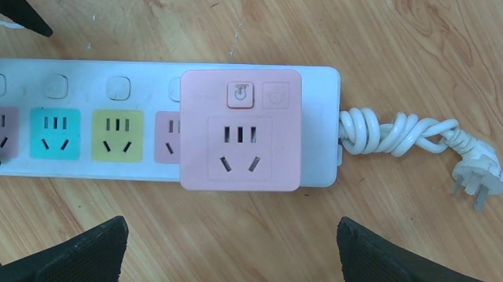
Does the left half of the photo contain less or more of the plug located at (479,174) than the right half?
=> less
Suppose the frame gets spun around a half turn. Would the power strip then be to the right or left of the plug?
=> right
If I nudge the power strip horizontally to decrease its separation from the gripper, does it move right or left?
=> right
